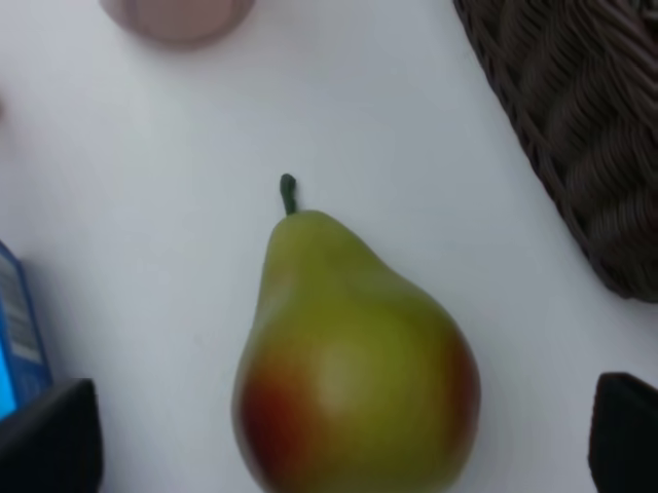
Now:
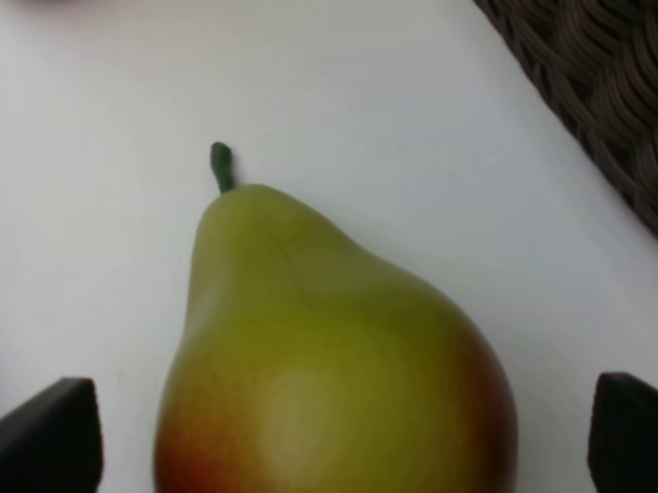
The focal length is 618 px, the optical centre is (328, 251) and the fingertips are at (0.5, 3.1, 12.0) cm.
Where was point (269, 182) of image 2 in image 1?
[323, 209]
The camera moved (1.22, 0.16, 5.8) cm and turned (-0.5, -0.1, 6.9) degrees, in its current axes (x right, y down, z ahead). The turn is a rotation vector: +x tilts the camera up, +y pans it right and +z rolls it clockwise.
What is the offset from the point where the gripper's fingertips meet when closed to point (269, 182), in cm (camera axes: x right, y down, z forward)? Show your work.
Same point in image 1: (323, 209)
Lens distortion: small
Without the rotation = (323, 209) rotated by (0.5, 0.1, -6.9) degrees = (319, 204)
Parallax in x = 319 − 269 = 50 px
Pixels from centre = 319 − 328 = -9 px
Depth = (focal length × move right − pixels from centre × move ahead) / parallax = (618 × 1.22 − (-9) × 5.8) / 50 = (753.96 − (-52.2)) / 50 = 806.16 / 50 = 16.1 cm
Right of the camera = (x − centre x) × depth / focal length = (269 − 328) × 16.1 / 618 = -1.5 cm
Down from the camera = (y − centre y) × depth / focal length = (182 − 251) × 16.1 / 618 = -1.8 cm
From the fingertips = (right, down, depth) − fingertips = (-1.5, -1.8, 16.1) − (0.5, 3.1, 12.0) = (-2.0, -4.9, 4.1) cm
Would the fingertips close on that exact spot? no
